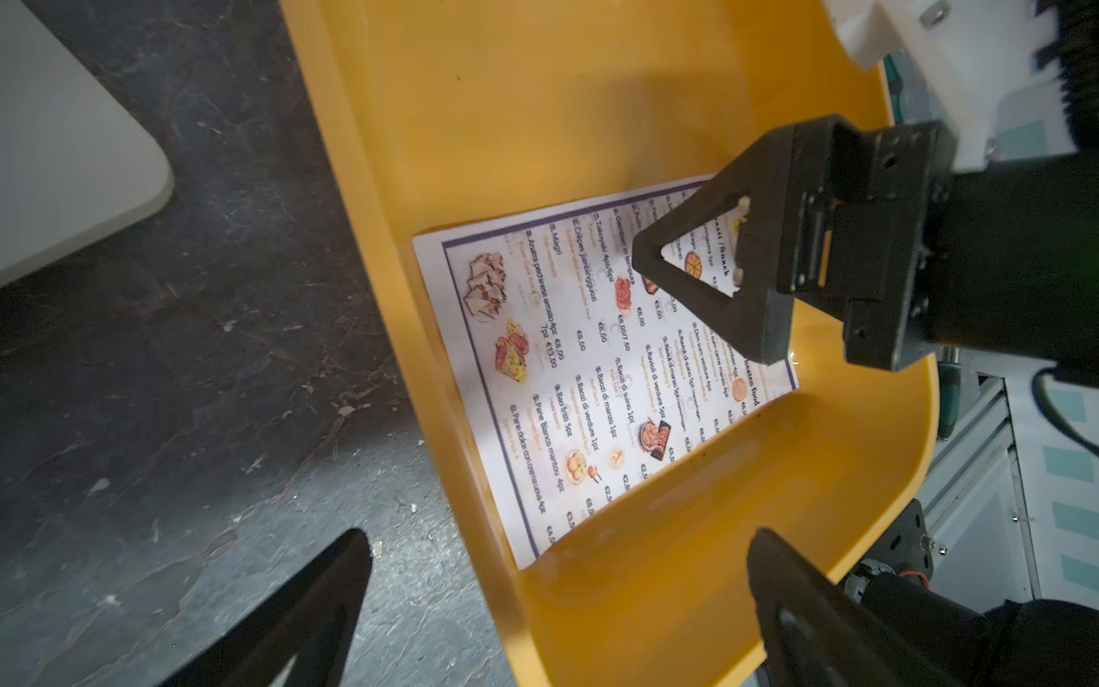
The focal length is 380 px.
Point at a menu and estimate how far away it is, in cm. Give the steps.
Pixel: (597, 378)
Edge pixels: (569, 204), (656, 472)
Size in the image = √((656 - 569)² + (472 - 204)²) = 282 px
Actual size ≈ 13.7 cm
Depth = focal length × actual size / size in the image = 380 × 13.7 / 282 = 18.5 cm
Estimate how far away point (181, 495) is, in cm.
13.2
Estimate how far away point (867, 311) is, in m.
0.117
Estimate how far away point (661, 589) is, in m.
0.173
